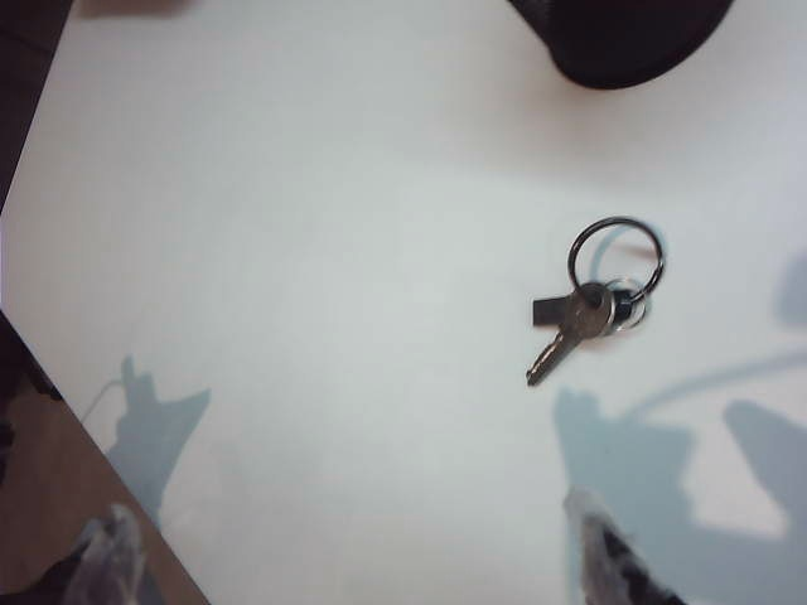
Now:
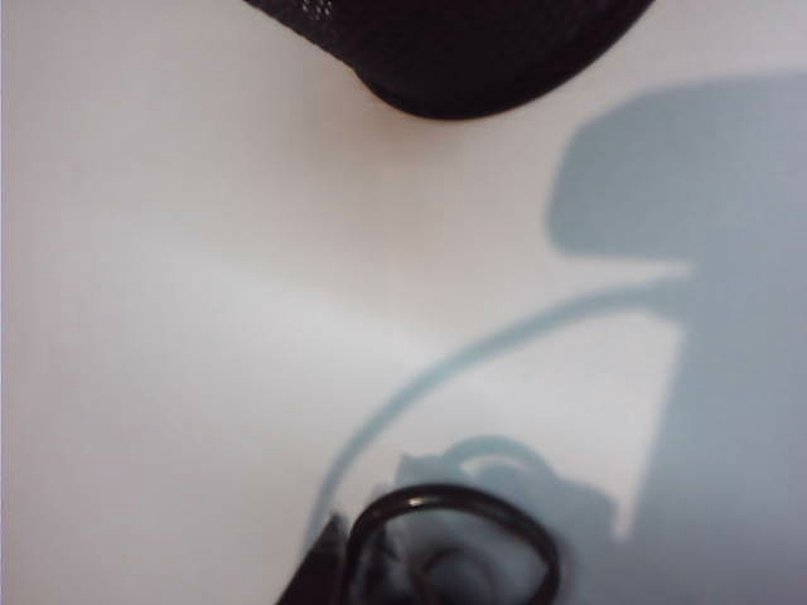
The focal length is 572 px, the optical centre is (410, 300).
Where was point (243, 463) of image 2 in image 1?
[479, 274]
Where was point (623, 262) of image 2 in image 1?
[702, 150]
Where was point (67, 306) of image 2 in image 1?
[347, 210]
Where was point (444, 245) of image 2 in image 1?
[611, 151]
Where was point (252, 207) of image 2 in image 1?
[492, 142]
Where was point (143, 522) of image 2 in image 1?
[404, 319]
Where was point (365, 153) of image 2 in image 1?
[567, 111]
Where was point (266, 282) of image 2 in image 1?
[499, 180]
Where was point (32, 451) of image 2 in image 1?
[311, 298]
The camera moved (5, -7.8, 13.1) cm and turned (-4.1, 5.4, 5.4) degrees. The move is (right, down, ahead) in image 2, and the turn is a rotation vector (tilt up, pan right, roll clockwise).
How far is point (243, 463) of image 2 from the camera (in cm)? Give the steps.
Same point in image 1: (479, 274)
Lens distortion: small
With the camera's turn undone = (479, 274) rotated by (4.1, -5.4, -5.4) degrees = (420, 229)
Disparity in y = 229 - 463 = -234 px
Pixels from centre = 229 - 300 = -71 px
Depth = (focal length * move down - pixels from centre * move ahead) / disparity = (572 * (-7.8) - (-71) * 13.1) / (-234) = (-4461.6 - (-930.1)) / (-234) = -3531.5 / (-234) = 15.1 cm
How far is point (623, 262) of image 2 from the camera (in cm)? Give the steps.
Same point in image 1: (702, 150)
Lens distortion: small
With the camera's turn undone = (702, 150) rotated by (4.1, -5.4, -5.4) degrees = (626, 89)
Disparity in y = 89 - 262 = -173 px
Pixels from centre = 89 - 300 = -211 px
Depth = (focal length * move down - pixels from centre * move ahead) / disparity = (572 * (-7.8) - (-211) * 13.1) / (-173) = (-4461.6 - (-2764.1)) / (-173) = -1697.5 / (-173) = 9.8 cm
